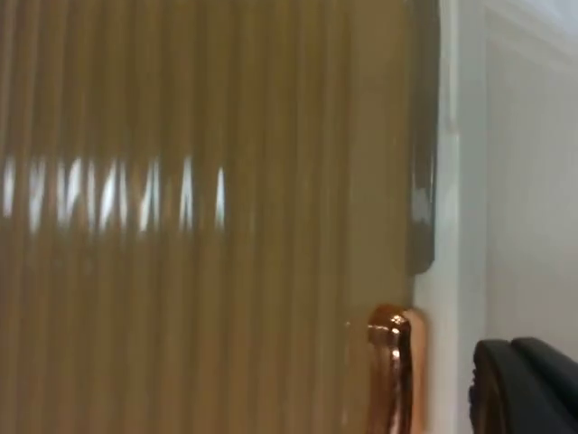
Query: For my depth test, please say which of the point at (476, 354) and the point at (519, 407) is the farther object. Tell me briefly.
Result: The more distant is the point at (476, 354).
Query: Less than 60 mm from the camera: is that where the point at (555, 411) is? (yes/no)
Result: no
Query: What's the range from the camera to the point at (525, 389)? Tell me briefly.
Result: It's roughly 94 mm from the lens.
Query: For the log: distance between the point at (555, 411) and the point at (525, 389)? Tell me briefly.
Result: I'd say 7 mm.
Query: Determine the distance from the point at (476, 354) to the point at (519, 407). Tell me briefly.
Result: The distance is about 28 mm.
